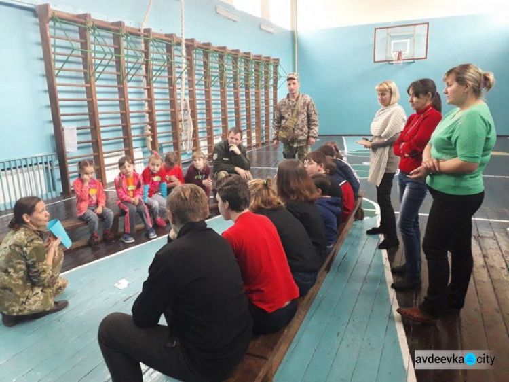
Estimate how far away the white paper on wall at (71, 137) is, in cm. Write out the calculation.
Opposite edges: (69, 126), (70, 152)
Real size ≈ 34.3 cm
Size in the image = √((70 − 69)² + (152 − 126)²) = 26 px
Focal length ≈ 380 px
Distance = focal length × real size / size in the image = 380 × 34.3 / 26 = 501.3 cm
